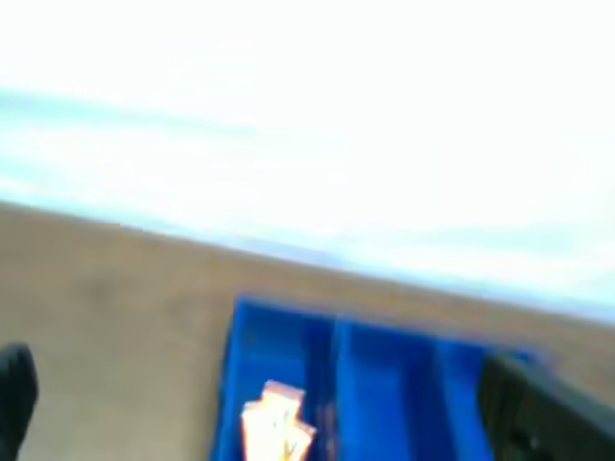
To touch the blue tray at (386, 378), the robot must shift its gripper 129 mm right, 301 mm down and 287 mm forward.
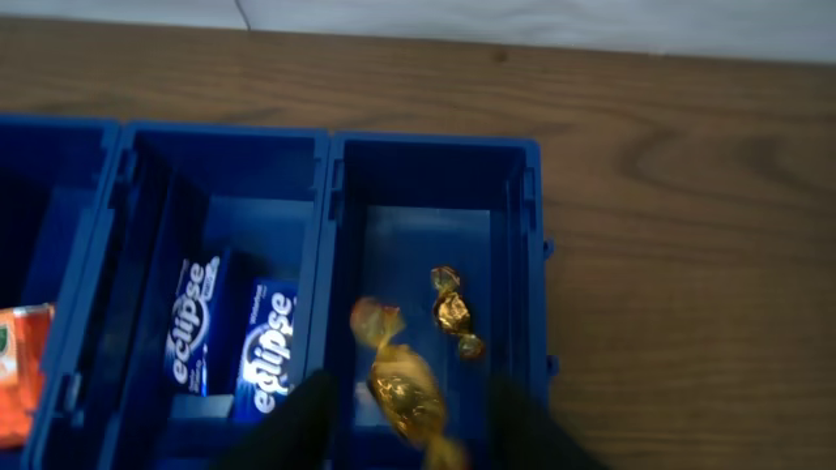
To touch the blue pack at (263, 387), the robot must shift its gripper 82 mm left, 100 mm down and 85 mm forward.
